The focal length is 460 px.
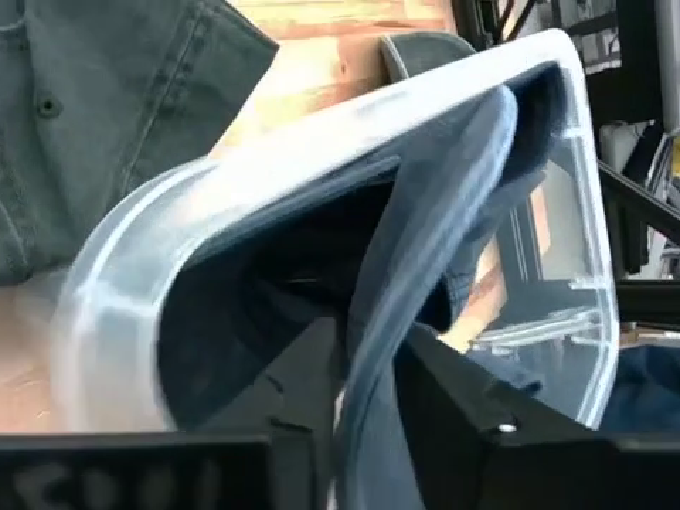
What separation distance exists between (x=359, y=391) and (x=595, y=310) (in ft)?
0.67

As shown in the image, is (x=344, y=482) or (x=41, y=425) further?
(x=41, y=425)

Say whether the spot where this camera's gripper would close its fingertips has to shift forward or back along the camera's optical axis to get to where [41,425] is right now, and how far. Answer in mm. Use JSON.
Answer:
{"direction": "forward", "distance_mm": 69}

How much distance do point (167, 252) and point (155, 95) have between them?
13.4 cm

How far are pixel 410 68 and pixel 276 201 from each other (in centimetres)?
30.9

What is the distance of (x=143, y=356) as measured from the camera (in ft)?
0.29

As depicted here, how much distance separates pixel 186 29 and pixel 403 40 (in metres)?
0.23

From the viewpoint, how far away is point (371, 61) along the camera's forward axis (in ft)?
1.17

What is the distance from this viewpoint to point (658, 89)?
2.179 feet

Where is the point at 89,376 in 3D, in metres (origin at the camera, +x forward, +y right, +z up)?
(0.092, -0.051, -0.025)

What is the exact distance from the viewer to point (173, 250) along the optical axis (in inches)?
3.68

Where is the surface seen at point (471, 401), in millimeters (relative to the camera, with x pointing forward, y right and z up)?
(68, 19, -22)

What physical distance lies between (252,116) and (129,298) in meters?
0.20

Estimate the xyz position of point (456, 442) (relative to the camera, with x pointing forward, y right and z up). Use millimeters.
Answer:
(67, 17, -28)

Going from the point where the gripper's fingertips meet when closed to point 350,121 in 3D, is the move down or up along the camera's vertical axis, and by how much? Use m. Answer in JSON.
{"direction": "up", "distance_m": 0.055}

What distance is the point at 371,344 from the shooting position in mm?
88

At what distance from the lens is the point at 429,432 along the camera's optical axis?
78 mm

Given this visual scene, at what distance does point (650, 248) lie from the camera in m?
0.73

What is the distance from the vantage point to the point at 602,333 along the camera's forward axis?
24.2cm

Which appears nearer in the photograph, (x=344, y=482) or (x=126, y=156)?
(x=344, y=482)

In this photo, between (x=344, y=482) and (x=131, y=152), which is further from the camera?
(x=131, y=152)

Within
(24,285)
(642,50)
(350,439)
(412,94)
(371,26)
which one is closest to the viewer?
(350,439)

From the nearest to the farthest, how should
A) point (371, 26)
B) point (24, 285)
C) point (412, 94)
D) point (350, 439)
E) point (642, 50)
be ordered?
point (350, 439) → point (412, 94) → point (24, 285) → point (371, 26) → point (642, 50)

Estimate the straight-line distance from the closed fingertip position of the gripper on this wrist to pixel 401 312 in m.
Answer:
0.02

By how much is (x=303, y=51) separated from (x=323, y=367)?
0.27m

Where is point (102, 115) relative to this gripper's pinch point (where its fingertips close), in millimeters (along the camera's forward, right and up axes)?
(76, -104, 78)

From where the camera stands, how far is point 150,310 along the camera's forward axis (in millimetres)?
90
